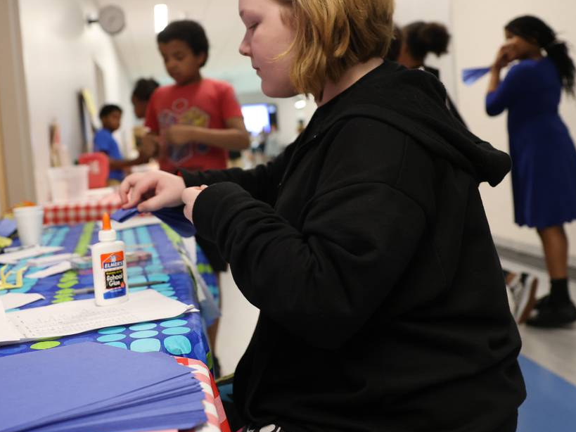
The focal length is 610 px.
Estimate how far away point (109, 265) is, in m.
1.003
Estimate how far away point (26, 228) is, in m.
1.729
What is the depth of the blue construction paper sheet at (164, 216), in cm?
115.2
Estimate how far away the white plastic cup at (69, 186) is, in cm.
280.7
